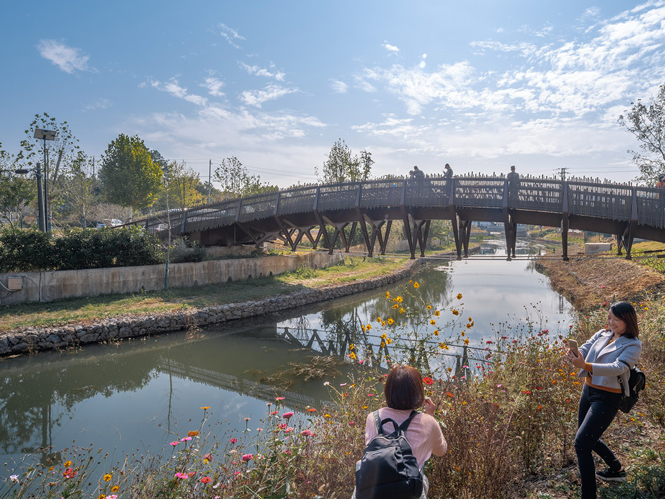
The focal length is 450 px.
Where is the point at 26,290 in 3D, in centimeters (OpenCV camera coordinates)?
(-1151, 174, 1840)

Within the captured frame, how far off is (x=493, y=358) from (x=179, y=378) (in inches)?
348

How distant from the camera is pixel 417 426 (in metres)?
2.40

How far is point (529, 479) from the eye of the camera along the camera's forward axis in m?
4.24

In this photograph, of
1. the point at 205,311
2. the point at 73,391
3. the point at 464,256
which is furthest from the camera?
the point at 205,311

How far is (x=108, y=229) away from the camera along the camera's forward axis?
2189 cm

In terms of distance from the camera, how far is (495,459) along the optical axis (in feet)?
13.0

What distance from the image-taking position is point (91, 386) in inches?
462

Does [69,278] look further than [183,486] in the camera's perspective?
Yes

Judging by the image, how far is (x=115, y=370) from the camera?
13.3 meters

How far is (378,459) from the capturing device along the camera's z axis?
7.01ft

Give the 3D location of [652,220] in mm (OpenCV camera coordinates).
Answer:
(10223, -918, 13349)

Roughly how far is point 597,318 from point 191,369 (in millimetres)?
11014

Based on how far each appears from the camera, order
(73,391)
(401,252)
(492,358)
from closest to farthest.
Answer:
(492,358)
(73,391)
(401,252)

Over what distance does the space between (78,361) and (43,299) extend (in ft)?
20.1

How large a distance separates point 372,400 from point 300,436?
6.36 ft

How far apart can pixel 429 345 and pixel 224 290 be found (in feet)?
55.4

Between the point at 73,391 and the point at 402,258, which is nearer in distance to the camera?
the point at 73,391

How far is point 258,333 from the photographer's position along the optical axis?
17460 millimetres

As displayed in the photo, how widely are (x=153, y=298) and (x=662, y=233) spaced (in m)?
19.8

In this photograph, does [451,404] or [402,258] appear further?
[402,258]

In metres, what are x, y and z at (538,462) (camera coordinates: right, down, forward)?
(2.28, 2.36, 4.47)

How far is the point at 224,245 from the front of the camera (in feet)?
87.8
